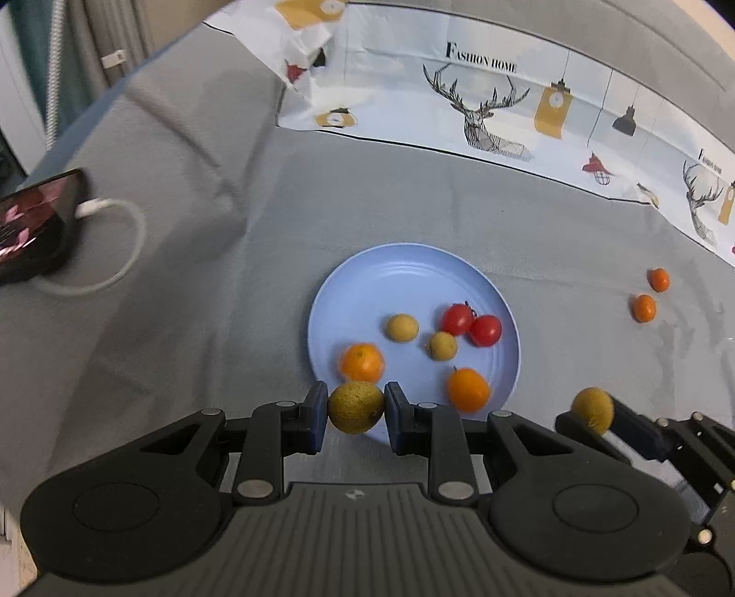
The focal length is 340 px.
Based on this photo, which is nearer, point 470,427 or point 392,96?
point 470,427

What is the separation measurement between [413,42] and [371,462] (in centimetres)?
58.0

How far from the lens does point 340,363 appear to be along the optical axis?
0.926 ft

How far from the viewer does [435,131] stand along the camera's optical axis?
471mm

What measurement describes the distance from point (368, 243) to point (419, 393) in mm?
167

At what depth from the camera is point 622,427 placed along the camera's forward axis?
0.132 meters

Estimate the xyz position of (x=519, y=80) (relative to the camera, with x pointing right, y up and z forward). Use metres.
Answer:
(0.274, 0.386, 0.439)

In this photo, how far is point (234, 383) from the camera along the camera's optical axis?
0.278 meters

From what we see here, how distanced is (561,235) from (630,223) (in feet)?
0.604

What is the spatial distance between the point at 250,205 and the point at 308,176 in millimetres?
90

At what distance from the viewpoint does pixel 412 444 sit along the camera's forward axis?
3.89 inches

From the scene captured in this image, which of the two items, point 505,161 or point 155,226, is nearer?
point 155,226

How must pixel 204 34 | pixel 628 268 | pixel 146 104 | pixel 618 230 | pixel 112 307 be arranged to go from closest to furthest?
pixel 112 307, pixel 146 104, pixel 204 34, pixel 628 268, pixel 618 230

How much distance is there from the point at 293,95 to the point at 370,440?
1.432ft

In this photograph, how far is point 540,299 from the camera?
34.9cm

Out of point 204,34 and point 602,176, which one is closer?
point 204,34

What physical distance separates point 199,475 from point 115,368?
15.0 centimetres

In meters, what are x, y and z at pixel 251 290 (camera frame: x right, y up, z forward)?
(-0.104, 0.016, 0.322)

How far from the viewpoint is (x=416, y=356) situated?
300mm

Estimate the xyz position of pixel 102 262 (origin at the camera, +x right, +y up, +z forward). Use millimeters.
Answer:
(-152, 26, 160)

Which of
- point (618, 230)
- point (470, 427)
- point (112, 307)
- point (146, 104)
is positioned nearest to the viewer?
point (470, 427)

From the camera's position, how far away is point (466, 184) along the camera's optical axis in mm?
422

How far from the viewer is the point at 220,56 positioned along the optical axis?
0.850 ft
